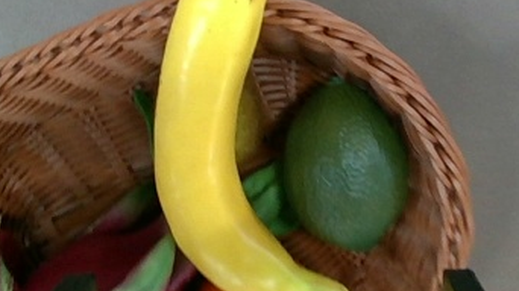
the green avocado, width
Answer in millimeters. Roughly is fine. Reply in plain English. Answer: roughly 73 mm
